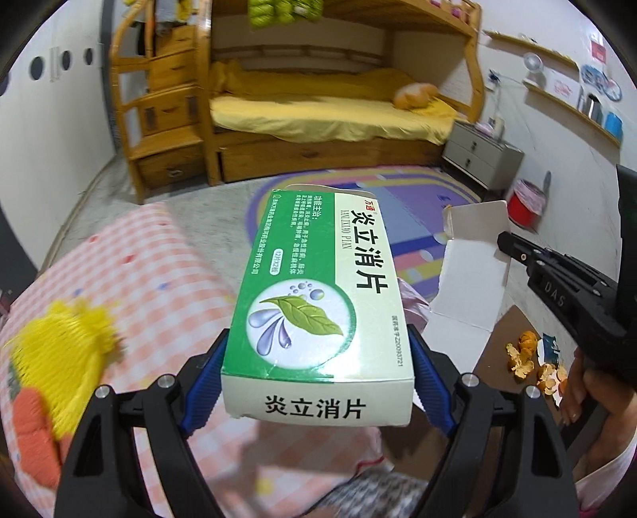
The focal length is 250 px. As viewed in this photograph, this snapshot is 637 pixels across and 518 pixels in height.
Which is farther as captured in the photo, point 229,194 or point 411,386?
point 229,194

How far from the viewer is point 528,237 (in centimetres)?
114.3

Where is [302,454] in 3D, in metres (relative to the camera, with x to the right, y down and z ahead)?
(-0.011, 0.136, 0.142)

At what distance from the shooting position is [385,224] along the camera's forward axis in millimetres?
1028

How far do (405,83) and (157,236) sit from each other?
2563 millimetres

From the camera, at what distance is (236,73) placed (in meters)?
1.401

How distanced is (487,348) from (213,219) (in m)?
1.042

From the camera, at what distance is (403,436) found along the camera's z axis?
9.69 inches

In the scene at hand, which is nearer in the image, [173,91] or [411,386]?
[411,386]

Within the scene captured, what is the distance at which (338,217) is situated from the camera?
15.2 cm

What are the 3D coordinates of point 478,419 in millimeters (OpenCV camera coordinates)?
(46, 43, 49)

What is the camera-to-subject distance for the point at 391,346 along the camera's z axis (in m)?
0.095

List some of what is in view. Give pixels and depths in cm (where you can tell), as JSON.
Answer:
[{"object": "flat brown cardboard sheet", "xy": [506, 339], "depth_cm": 35.1}, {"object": "small blue wrapper", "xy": [551, 346]}]

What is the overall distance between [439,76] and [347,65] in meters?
0.996

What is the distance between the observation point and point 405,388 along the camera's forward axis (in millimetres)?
84

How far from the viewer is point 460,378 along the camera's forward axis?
68 millimetres

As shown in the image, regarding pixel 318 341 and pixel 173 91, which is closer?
pixel 318 341

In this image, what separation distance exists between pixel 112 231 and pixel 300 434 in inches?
15.34
